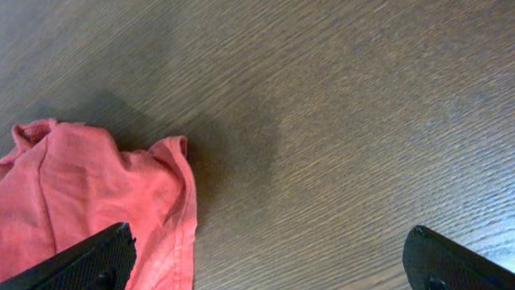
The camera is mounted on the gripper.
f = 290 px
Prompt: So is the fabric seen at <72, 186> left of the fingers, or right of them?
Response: Left

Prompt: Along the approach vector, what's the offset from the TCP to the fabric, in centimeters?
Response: 10.4 cm

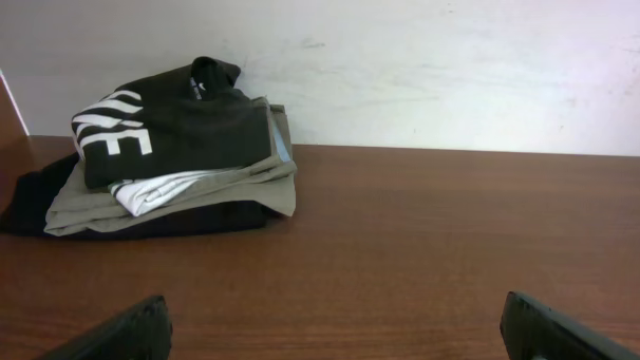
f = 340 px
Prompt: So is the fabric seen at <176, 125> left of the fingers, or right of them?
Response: Left

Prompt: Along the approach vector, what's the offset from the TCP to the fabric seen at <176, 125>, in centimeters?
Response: 34.2 cm

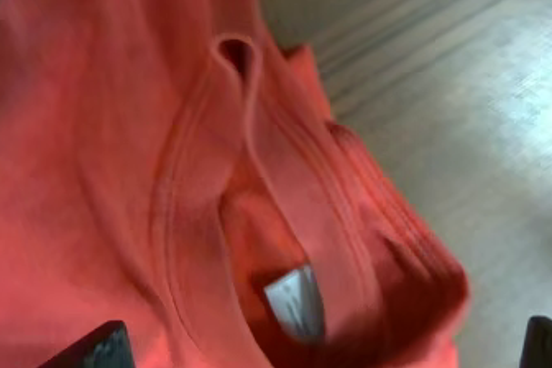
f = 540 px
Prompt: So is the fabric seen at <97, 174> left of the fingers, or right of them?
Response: Left

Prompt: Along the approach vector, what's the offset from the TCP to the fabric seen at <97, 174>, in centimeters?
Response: 9.6 cm

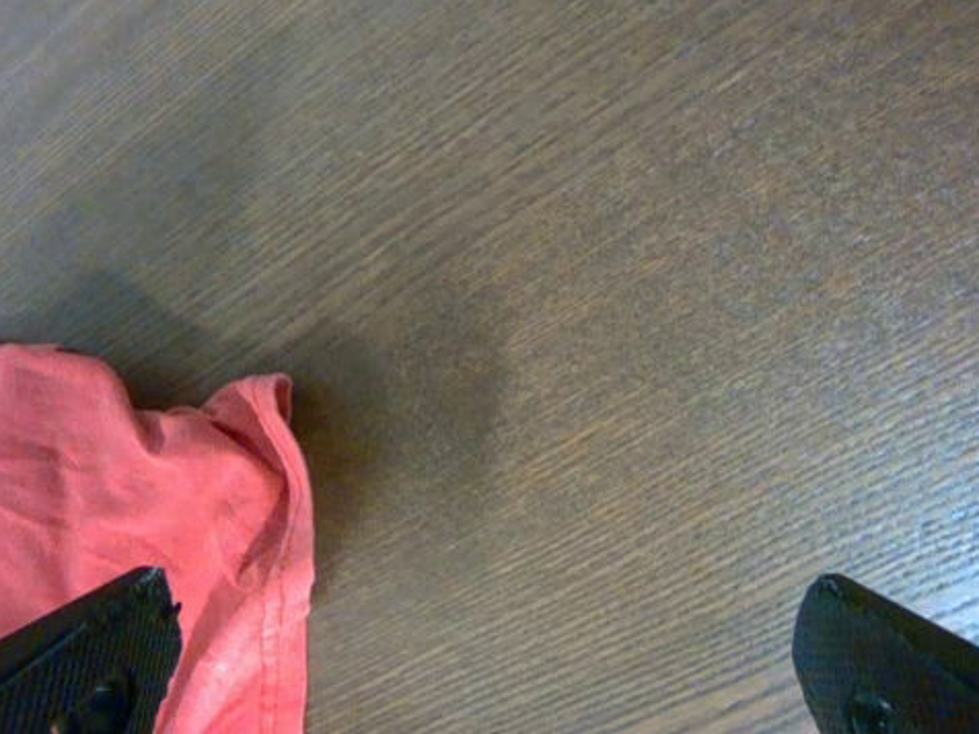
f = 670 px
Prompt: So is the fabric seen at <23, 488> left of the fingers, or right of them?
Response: Left

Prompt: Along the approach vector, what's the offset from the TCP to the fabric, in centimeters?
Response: 10.5 cm

